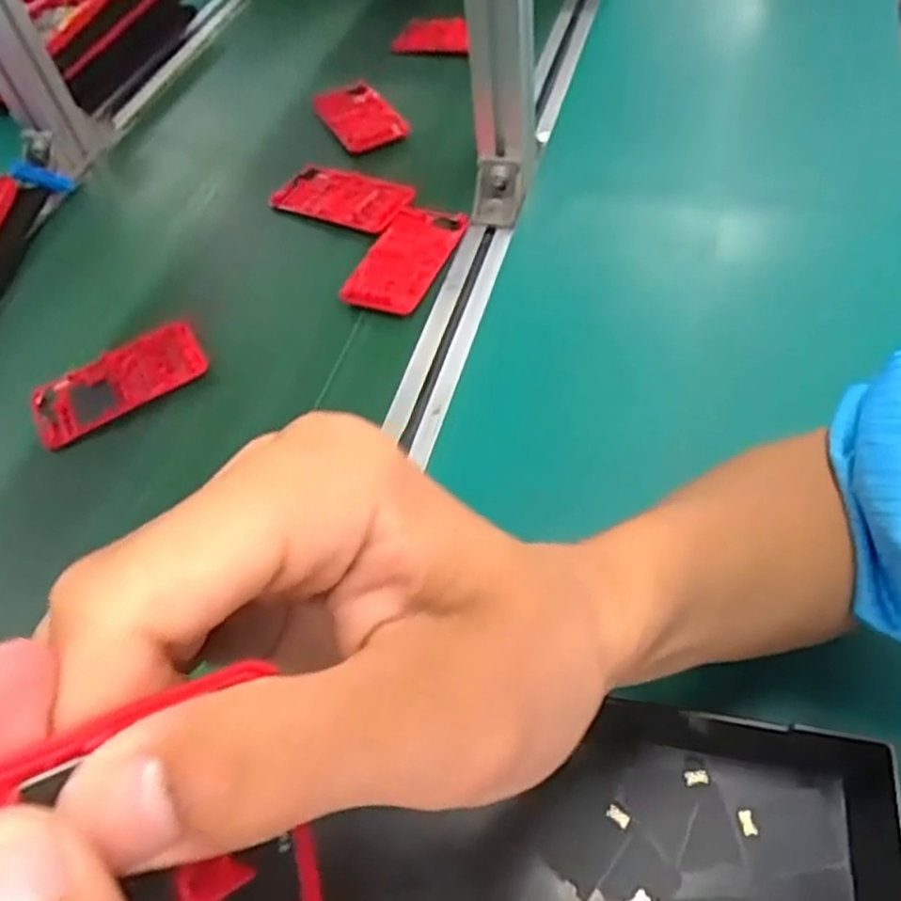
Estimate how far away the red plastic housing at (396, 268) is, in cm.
58.1
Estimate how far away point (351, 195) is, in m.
0.637
